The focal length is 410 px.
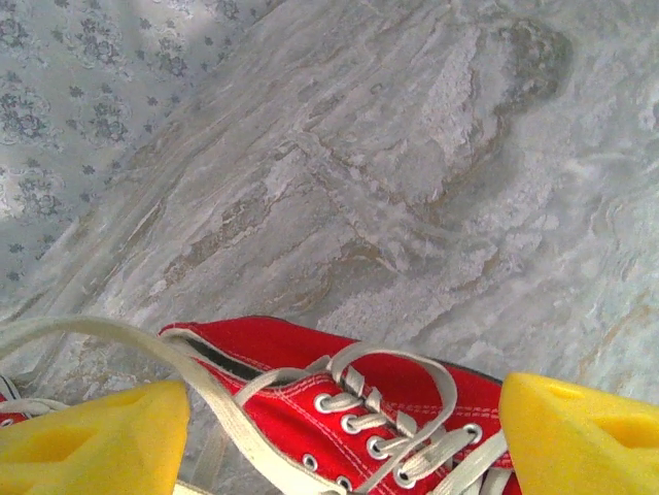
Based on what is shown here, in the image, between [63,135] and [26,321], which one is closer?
[26,321]

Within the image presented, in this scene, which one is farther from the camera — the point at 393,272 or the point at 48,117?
the point at 48,117

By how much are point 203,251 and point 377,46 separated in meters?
0.271

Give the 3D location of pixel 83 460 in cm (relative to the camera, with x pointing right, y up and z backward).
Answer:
(-3.8, -3.2, -6.1)

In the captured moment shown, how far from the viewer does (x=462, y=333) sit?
0.234 m

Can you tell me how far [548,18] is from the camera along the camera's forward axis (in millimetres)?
344

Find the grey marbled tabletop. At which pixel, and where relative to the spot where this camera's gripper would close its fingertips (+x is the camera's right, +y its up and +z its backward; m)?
(412, 185), offset (0.057, 0.082, -0.212)

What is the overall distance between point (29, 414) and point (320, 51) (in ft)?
1.411

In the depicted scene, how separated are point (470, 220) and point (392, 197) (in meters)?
0.061

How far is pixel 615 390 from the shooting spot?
193 millimetres

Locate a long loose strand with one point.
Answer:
[103,329]

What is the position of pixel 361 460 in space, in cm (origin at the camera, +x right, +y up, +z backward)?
(1.2, -9.3, -17.7)

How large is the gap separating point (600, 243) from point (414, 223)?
0.370ft

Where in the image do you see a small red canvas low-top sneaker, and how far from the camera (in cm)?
(274, 345), 22.8 cm

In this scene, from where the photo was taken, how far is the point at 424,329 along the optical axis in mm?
244

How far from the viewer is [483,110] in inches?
12.48

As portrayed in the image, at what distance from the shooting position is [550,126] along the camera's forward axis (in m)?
0.286

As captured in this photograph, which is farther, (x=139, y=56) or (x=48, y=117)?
(x=139, y=56)

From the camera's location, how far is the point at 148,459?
77 mm

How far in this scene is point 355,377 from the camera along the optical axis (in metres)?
0.184
